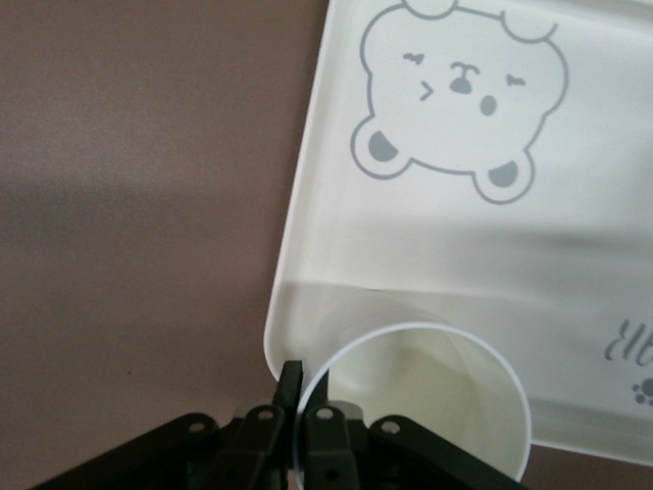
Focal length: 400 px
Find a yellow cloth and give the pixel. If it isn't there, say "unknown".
unknown
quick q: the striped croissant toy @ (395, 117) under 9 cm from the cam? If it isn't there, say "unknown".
unknown
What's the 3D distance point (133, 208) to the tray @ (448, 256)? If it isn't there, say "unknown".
16.2 cm
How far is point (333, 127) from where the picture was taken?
19.3 cm
